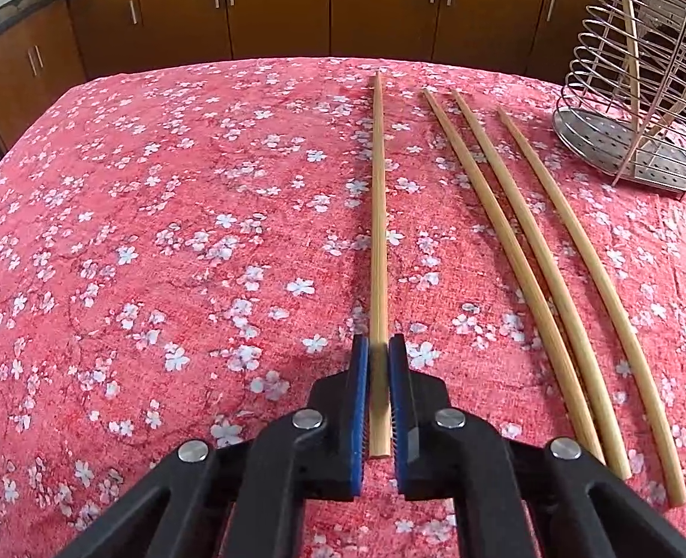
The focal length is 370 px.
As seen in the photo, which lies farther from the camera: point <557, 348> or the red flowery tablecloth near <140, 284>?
The red flowery tablecloth near <140, 284>
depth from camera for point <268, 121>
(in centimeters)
22.6cm
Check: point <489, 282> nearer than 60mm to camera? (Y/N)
N
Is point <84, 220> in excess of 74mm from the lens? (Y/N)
Y
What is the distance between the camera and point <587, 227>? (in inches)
6.6in
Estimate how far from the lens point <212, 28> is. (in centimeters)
109.2cm
